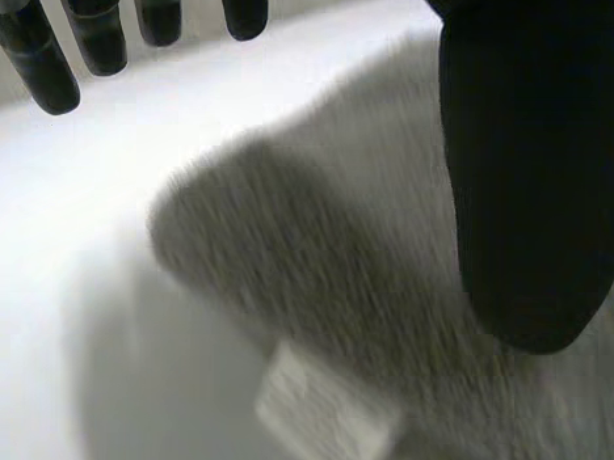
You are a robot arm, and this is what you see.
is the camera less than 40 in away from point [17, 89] yes
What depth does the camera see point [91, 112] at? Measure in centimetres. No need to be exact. 50 cm
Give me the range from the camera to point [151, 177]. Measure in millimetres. 336 mm
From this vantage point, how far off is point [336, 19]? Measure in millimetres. 654 mm
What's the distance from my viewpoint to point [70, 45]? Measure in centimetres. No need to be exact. 60 cm
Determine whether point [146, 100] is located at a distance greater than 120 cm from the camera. no
